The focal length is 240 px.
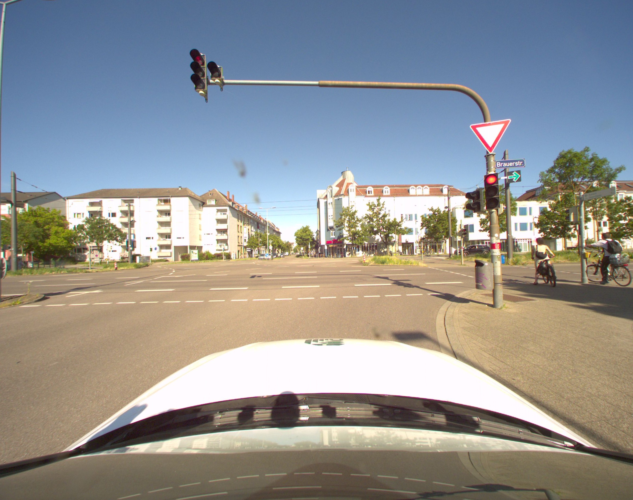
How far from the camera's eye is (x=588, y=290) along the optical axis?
717 cm

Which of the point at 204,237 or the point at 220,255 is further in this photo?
the point at 204,237

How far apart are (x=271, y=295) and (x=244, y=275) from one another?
7.85 metres

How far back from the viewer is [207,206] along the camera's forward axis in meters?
60.9

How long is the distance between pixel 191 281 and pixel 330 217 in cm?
4371

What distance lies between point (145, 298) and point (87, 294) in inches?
134

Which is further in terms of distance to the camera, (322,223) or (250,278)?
(322,223)

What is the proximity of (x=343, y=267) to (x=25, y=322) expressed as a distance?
51.7 feet

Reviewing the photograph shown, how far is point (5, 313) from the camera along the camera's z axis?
6.35 meters

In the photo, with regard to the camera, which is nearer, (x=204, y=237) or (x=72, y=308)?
(x=72, y=308)

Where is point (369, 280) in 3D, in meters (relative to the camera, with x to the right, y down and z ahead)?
(2.26, 1.46, 11.03)

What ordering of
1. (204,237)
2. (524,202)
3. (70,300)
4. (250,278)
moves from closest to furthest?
(70,300)
(250,278)
(524,202)
(204,237)

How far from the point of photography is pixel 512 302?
6002mm

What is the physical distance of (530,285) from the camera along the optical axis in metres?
8.70

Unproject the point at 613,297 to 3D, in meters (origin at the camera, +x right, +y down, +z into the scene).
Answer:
(7.43, 1.23, 6.02)

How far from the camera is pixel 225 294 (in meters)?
8.45

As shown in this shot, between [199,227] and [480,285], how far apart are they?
64.3 metres

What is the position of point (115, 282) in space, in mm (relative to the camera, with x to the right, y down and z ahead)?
(-11536, 1887, 13297)

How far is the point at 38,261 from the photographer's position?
54.9 metres

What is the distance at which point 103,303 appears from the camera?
735 cm

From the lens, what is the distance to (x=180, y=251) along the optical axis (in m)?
57.4

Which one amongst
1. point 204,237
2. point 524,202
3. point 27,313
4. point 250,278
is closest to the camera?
point 27,313

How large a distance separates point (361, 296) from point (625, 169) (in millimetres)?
22586
